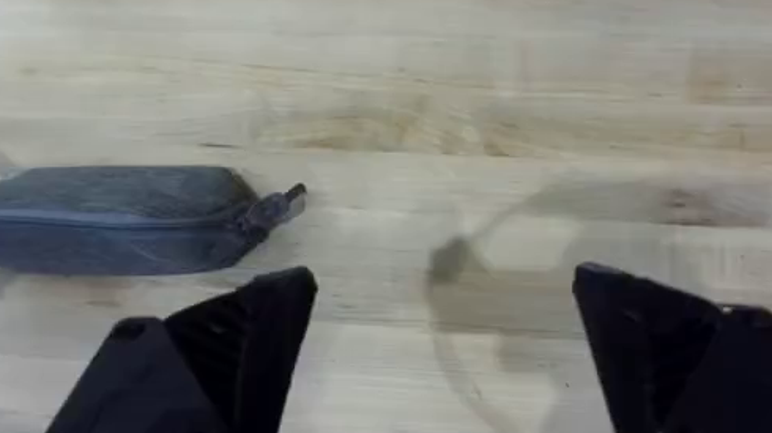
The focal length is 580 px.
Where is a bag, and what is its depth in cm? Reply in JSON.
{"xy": [95, 219], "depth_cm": 36.8}
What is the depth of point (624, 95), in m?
0.430
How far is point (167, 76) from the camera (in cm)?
46.5
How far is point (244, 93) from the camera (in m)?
0.458
